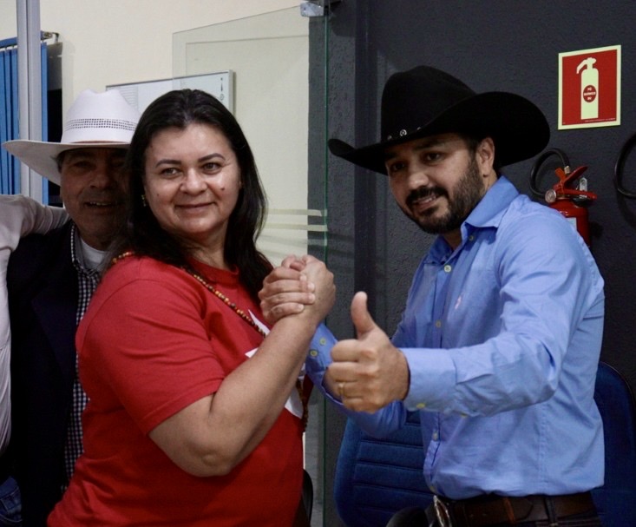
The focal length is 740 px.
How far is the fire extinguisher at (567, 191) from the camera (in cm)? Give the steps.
Endpoints: (548, 149), (589, 246)
Actual size ~ 33.4 cm
Apparent size = sqrt((589 - 548)**2 + (246 - 149)**2) = 105 px
Distance = focal length * actual size / apparent size = 740 * 33.4 / 105 = 235.4 cm
